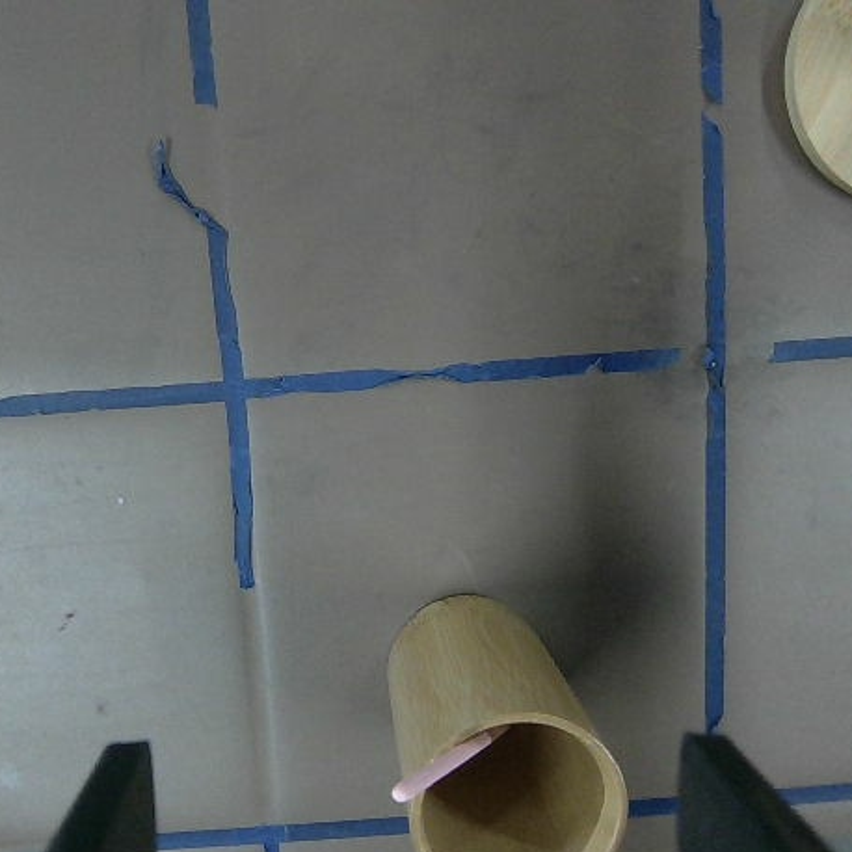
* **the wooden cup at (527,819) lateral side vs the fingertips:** Right
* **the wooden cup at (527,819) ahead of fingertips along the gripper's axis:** 20 centimetres
